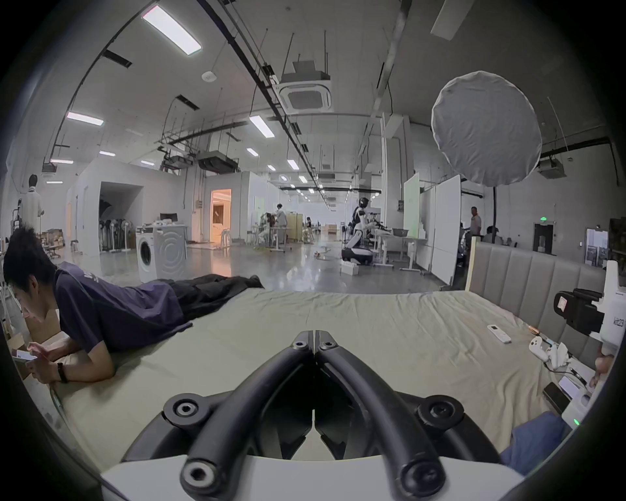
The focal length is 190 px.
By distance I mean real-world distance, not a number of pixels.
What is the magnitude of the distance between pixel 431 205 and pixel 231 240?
6756 mm

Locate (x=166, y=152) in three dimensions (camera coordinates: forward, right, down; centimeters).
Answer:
(486.3, -551.6, -372.2)

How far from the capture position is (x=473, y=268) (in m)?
0.955

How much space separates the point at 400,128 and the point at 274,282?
21.671ft

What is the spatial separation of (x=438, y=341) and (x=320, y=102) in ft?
12.694

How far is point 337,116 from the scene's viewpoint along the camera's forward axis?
18.032 feet

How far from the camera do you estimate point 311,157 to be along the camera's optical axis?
25.535 feet

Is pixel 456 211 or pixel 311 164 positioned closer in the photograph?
pixel 456 211

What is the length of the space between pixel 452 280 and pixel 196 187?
8.621 meters

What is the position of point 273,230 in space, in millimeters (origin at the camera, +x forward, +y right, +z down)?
(6481, -1402, -754)

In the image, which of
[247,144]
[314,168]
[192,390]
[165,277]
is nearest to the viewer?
[192,390]

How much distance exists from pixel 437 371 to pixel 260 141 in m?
8.257

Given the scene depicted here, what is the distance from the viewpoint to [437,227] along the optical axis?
297.7cm

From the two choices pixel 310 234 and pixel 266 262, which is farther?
pixel 310 234

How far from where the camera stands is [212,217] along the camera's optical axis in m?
7.042

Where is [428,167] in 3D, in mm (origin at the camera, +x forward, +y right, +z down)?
(5684, 4352, -3151)

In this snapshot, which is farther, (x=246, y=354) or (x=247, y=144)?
(x=247, y=144)

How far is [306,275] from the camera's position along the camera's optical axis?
3.349 metres

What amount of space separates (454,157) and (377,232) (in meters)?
3.105

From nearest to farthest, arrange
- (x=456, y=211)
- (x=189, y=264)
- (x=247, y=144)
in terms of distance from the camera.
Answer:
(x=456, y=211)
(x=189, y=264)
(x=247, y=144)

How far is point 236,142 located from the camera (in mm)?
6470

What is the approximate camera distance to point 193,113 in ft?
14.559

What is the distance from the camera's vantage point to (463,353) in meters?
0.431
